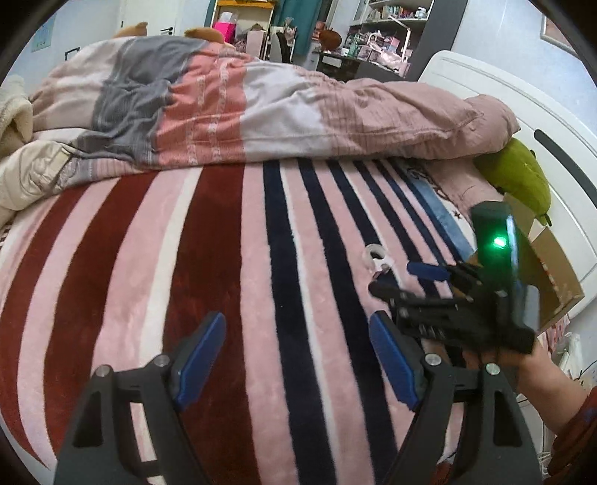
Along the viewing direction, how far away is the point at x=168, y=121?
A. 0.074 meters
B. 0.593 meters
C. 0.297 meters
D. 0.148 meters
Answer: C
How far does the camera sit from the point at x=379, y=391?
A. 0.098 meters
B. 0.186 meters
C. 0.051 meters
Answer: B
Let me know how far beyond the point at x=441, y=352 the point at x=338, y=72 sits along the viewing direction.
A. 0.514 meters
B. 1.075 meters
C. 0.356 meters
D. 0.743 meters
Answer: B
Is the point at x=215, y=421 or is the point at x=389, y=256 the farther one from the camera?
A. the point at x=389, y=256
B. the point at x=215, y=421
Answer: A
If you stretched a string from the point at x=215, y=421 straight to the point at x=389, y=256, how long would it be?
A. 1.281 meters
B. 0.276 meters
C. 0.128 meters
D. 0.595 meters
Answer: B
